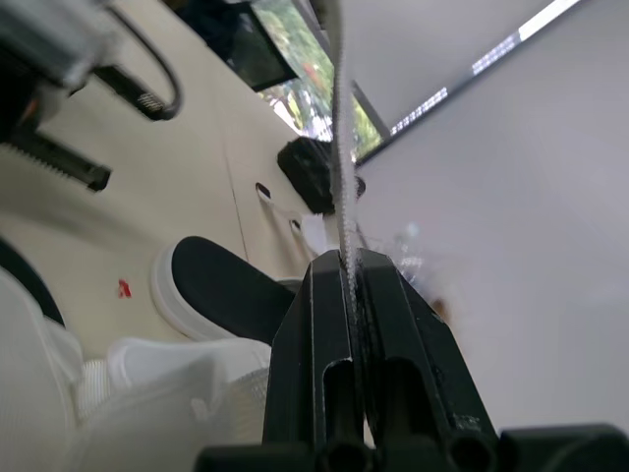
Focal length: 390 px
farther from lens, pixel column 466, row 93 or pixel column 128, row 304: pixel column 466, row 93
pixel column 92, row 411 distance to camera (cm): 15.9
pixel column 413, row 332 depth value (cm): 6.4
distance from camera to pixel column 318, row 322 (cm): 6.8
